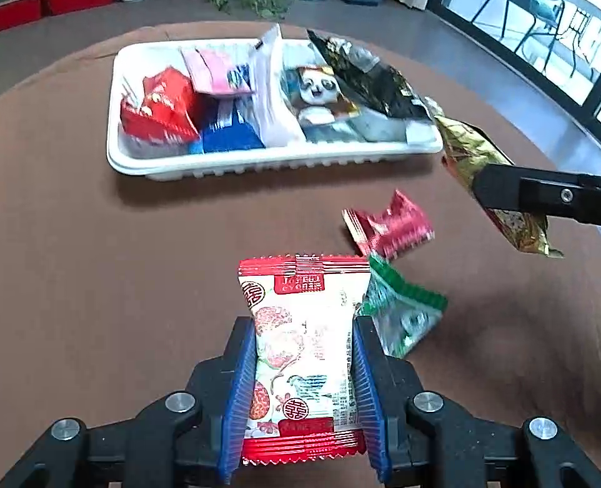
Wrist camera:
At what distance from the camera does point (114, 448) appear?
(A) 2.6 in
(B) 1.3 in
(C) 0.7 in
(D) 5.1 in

(A)

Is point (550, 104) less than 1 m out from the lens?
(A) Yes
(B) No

(B)

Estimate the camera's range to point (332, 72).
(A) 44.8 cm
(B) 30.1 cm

(B)

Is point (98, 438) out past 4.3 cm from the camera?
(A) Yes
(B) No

(A)

